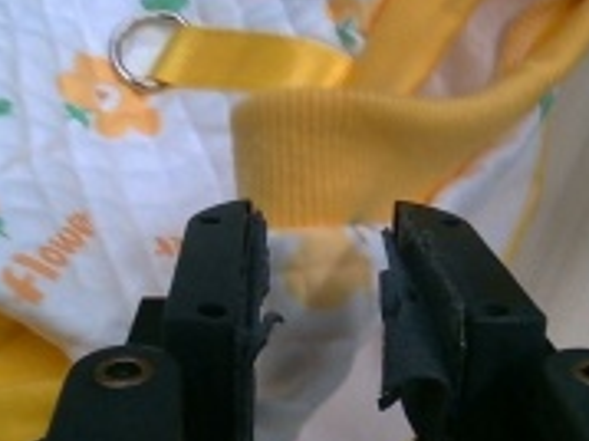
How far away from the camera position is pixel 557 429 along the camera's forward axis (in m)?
0.069

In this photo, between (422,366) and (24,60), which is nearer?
(422,366)

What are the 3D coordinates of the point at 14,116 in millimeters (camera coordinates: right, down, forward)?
(-69, -26, 173)

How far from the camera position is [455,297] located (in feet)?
0.265

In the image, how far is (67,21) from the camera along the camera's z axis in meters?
0.194

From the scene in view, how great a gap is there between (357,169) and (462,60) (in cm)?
5.8

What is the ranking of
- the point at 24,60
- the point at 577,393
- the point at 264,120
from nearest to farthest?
the point at 577,393
the point at 264,120
the point at 24,60

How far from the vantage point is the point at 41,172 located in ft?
0.538

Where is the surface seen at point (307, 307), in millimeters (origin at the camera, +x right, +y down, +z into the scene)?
(2, 13, 107)

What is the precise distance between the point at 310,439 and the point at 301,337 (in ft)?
0.226

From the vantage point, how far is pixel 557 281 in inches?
8.16

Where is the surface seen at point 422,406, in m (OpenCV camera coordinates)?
(0.015, 0.022, 0.084)

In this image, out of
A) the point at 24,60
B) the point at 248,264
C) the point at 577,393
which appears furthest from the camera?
the point at 24,60

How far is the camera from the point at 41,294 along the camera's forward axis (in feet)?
0.463

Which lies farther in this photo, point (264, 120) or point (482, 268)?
point (264, 120)

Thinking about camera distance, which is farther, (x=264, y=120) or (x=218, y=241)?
(x=264, y=120)

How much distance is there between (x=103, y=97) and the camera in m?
0.183

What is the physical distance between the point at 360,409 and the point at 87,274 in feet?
0.241

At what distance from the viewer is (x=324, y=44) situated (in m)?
0.187

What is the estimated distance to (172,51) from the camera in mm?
190

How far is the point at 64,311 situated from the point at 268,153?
0.171 ft
